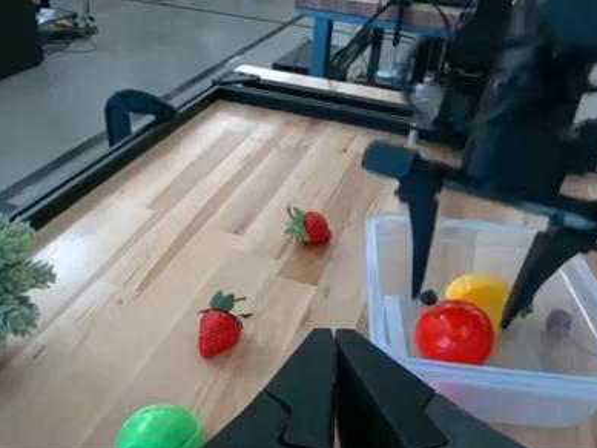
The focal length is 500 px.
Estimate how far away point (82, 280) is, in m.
0.426
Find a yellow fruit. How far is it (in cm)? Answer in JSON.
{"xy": [482, 289], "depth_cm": 38.2}
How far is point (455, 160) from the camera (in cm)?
66.5
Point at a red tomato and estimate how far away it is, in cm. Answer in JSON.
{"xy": [455, 332], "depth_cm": 34.3}
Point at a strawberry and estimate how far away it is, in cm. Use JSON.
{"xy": [220, 332], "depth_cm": 36.5}
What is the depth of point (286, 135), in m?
0.692
